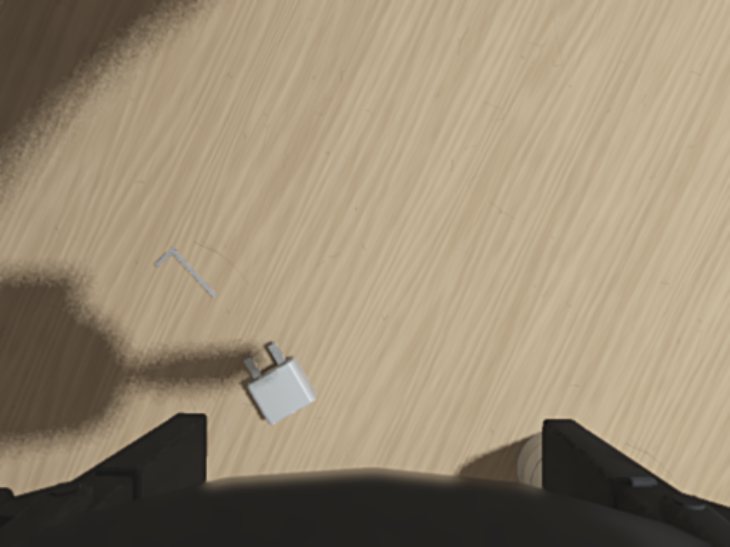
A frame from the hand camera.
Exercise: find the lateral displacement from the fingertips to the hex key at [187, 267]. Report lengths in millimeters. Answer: 147 to the left
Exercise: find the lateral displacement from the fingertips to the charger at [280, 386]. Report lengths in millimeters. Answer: 72 to the left
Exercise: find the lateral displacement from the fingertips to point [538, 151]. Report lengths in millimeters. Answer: 129 to the right
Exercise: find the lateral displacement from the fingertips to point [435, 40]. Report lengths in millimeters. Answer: 48 to the right
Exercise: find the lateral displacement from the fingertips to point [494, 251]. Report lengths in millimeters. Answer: 95 to the right
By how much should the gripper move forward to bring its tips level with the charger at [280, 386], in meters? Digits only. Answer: 0.235
